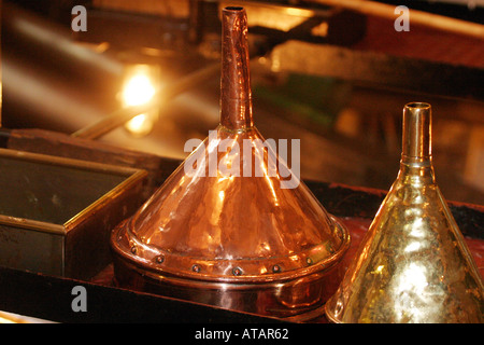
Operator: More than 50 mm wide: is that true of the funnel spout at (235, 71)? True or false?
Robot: false
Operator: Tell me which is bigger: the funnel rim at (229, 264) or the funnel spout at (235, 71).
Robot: the funnel rim
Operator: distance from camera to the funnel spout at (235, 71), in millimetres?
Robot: 1008 mm
